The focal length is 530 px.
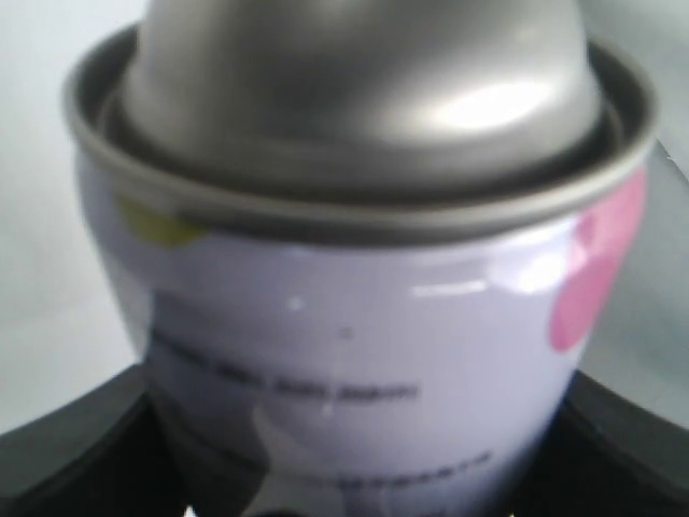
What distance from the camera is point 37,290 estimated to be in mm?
193

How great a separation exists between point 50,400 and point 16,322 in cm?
3.1

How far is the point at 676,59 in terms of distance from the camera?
60.2cm

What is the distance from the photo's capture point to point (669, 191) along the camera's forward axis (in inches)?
25.50

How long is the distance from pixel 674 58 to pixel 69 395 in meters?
0.676

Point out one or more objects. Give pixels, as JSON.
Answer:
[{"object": "spray can", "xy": [355, 345]}]

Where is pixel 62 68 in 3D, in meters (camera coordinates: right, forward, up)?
(-0.109, 0.208, 0.065)

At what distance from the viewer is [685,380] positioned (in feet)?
2.306

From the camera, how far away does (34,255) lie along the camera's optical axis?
193 millimetres

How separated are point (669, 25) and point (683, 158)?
0.497ft

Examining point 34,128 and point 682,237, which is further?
point 682,237

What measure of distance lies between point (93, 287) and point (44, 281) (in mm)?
18

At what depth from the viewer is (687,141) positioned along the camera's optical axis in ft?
2.022

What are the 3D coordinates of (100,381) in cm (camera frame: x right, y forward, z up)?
(-9.4, 20.6, -5.6)

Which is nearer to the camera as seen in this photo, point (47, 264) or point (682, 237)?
point (47, 264)

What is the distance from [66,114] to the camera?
206 mm

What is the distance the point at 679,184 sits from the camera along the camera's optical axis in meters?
0.637
